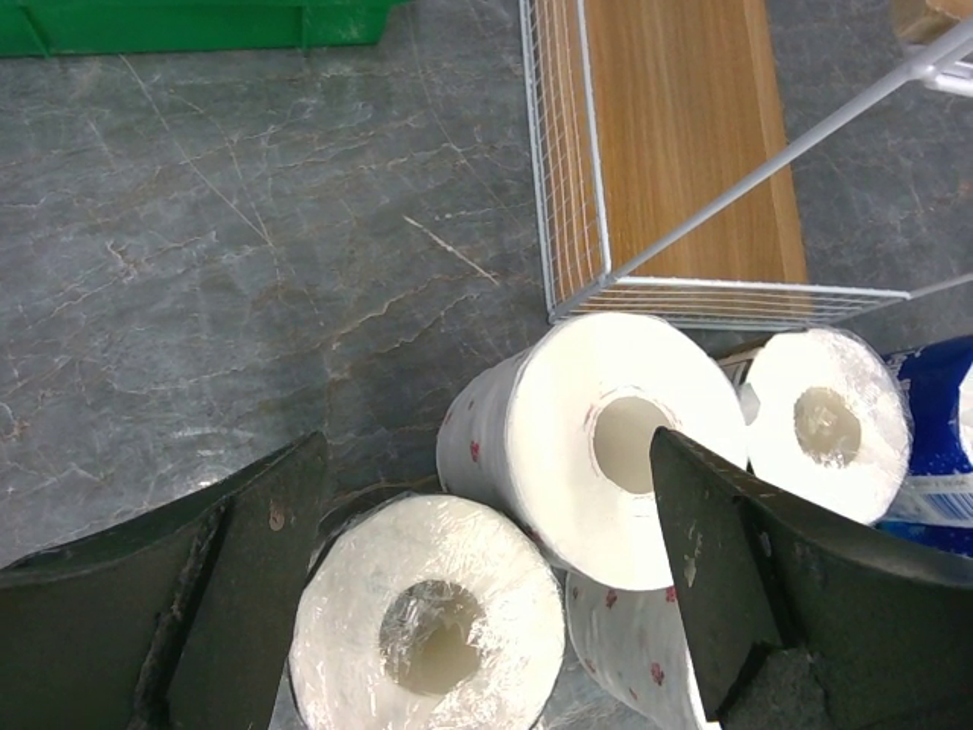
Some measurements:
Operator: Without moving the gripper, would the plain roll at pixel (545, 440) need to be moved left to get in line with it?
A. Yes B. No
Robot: A
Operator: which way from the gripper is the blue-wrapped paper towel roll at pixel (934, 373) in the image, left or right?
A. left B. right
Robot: B
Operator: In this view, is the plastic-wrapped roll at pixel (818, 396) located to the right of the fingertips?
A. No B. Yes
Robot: B
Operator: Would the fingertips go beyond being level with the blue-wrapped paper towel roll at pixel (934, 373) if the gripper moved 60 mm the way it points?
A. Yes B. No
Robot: B
